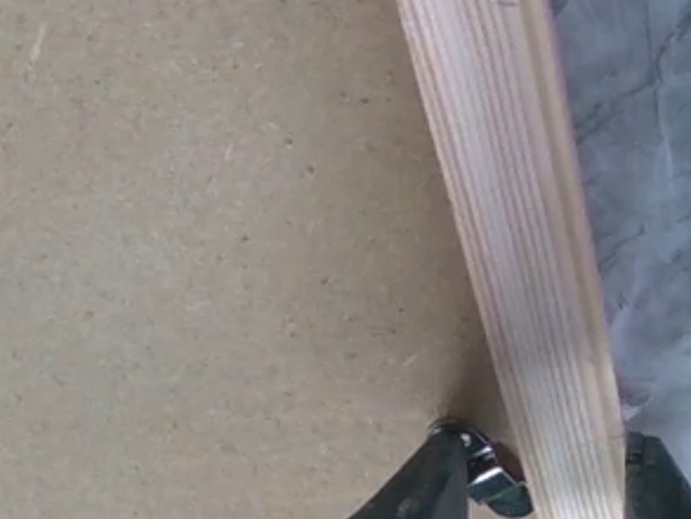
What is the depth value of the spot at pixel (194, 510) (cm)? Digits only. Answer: 17.0
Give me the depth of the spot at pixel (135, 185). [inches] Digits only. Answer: 5.4
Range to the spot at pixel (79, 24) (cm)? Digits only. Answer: 12.6
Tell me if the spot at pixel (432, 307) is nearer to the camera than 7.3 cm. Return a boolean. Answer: False
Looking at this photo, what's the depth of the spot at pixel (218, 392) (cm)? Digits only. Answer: 15.6
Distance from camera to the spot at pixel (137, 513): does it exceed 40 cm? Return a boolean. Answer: False
